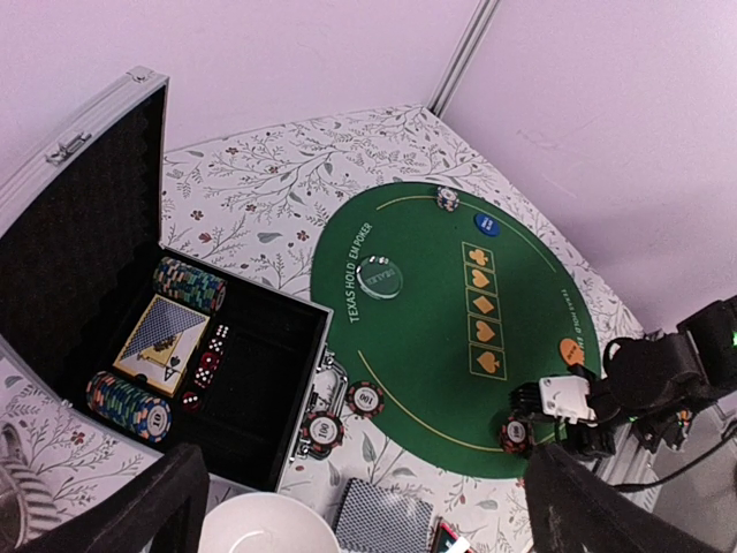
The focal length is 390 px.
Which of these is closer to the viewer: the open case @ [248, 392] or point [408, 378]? open case @ [248, 392]
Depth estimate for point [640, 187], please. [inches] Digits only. 24.4
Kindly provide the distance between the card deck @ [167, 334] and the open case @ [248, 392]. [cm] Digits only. 9.6
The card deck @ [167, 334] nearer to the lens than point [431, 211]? Yes
